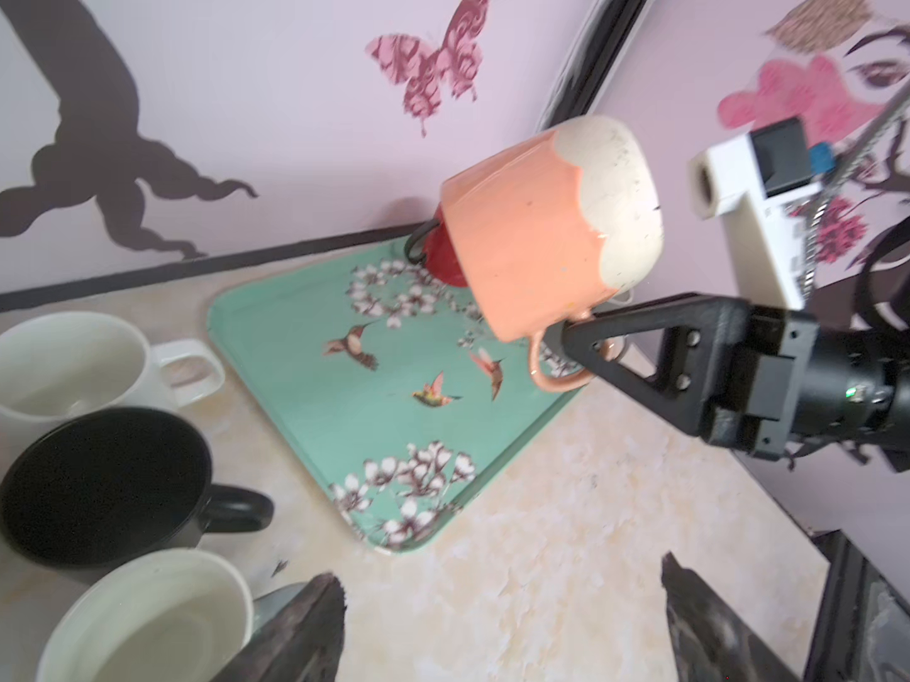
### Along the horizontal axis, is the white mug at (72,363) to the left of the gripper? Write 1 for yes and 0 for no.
1

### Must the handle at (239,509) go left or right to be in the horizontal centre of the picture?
right

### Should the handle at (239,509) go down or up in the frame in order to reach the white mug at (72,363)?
up

